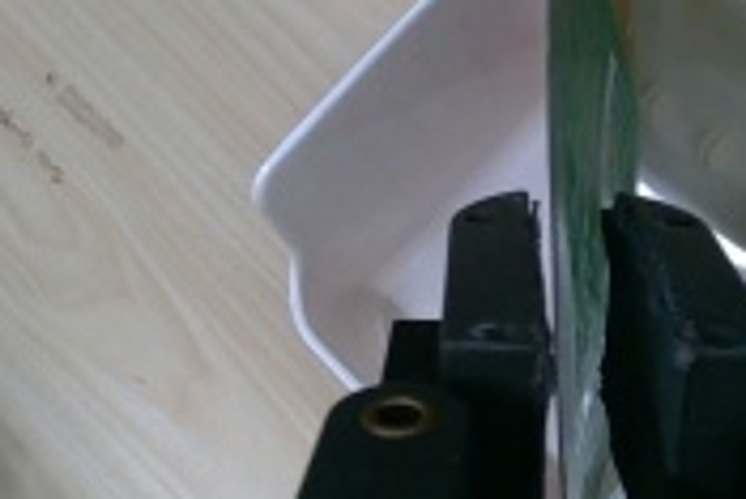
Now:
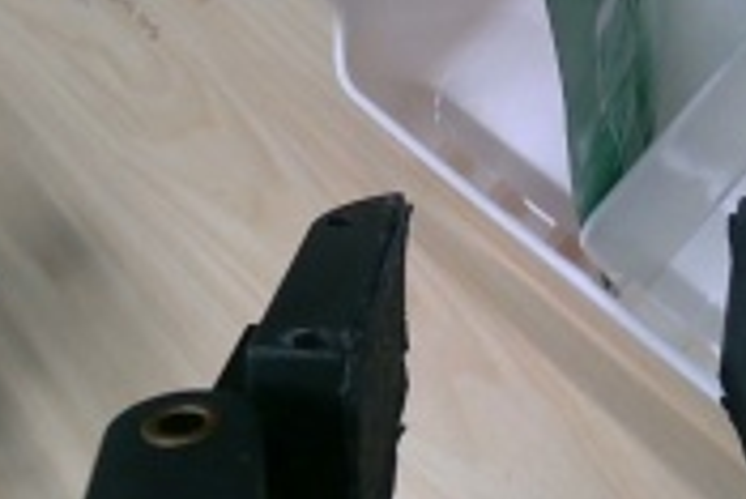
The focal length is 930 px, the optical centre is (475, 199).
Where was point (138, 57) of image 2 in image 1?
[38, 203]
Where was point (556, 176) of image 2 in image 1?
hidden
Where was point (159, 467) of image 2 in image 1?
on the gripper
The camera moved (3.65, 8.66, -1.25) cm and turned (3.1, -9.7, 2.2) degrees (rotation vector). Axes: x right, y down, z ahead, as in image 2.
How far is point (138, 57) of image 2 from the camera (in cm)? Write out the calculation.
In image 1: (38, 203)
Lens distortion: small
Without the rotation = (38, 203) rotated by (-3.1, 9.7, -2.2) degrees = (218, 265)
Shift in y = 265 - 57 = 208 px
Pixels from centre = 265 - 199 = 66 px
Depth = (focal length * move down - pixels from centre * move ahead) / shift = (930 * 8.66 - 66 * (-1.25)) / 208 = (8053.8 - (-82.5)) / 208 = 8136.3 / 208 = 39.1 cm
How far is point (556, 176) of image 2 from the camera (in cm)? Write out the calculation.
In image 1: hidden, so can't triangulate
Depth: about 30.1 cm
